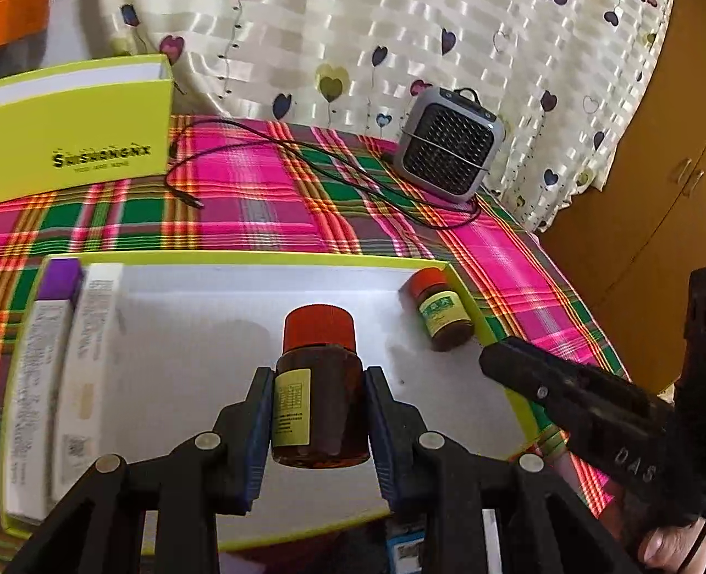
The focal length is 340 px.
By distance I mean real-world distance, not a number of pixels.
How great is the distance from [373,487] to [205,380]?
10.6 cm

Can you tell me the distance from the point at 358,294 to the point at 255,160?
0.664ft

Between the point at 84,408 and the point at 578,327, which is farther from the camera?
the point at 578,327

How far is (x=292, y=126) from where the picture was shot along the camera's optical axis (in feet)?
1.445

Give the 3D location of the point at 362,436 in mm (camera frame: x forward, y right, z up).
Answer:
(102, 4, -48)

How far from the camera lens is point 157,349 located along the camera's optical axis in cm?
16.1

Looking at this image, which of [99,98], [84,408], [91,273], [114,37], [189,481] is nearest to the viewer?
[189,481]

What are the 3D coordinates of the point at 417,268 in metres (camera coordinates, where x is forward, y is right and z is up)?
(0.251, 0.048, 0.014)

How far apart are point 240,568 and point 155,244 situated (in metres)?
0.213

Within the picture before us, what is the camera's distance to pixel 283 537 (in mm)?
100

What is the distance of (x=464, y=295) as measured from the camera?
24.4 cm

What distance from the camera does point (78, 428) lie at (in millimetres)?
92

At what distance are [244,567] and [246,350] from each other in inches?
4.68

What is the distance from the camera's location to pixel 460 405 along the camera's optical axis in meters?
0.211

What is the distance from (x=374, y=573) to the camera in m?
0.108

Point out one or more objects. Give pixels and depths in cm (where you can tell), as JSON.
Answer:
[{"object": "red cap", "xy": [319, 329], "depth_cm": 11.8}, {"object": "wooden cabinet", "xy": [663, 165]}, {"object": "yellow box", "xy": [47, 143], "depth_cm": 17.5}, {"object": "black cable", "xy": [270, 142]}, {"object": "shallow yellow-rimmed box lid", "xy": [241, 298], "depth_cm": 20.5}, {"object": "small grey heater", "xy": [452, 149], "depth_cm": 38.0}]

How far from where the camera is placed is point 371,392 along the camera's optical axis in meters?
0.104

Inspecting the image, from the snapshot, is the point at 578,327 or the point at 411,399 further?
the point at 578,327
